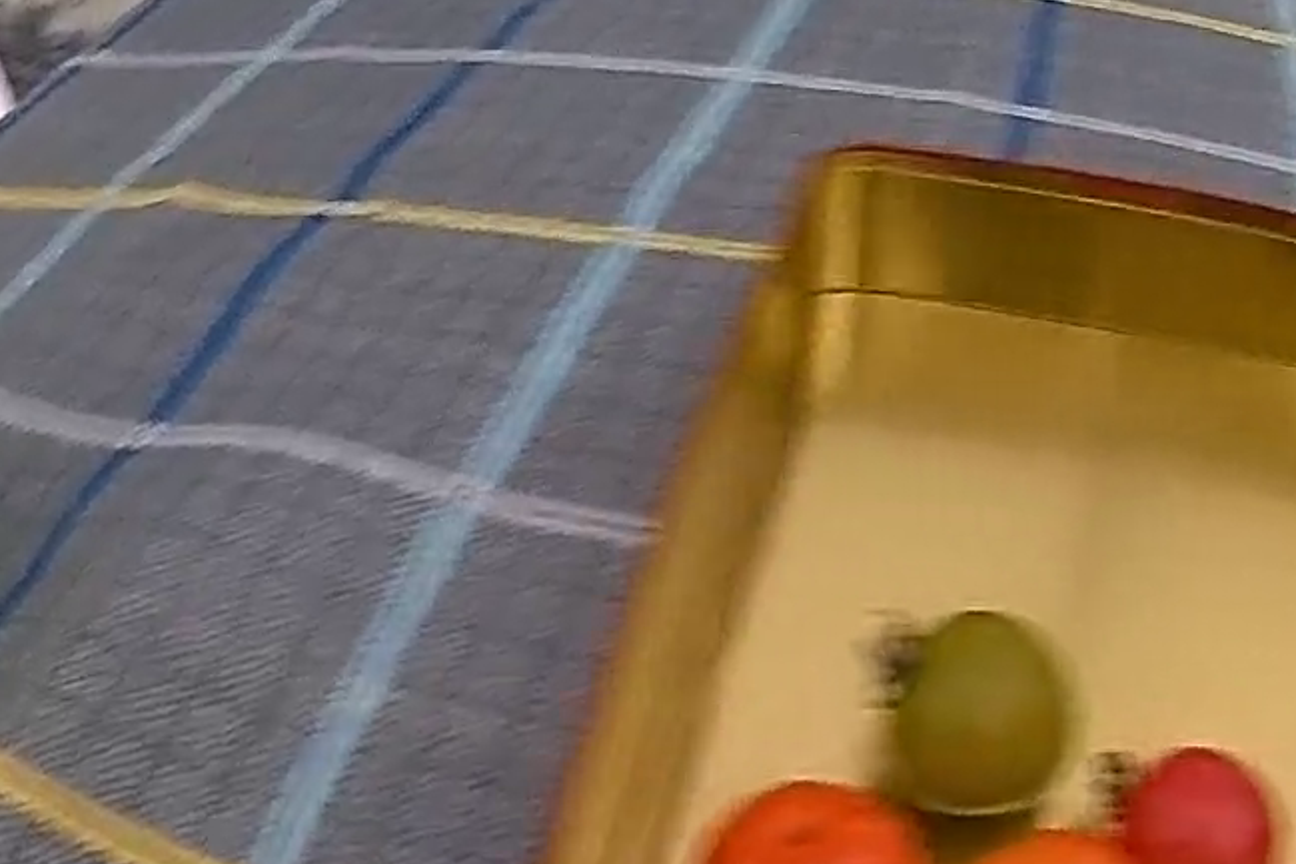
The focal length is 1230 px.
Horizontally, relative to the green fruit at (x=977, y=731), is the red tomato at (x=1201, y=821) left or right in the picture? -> Right.
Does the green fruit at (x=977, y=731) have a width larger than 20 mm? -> Yes.
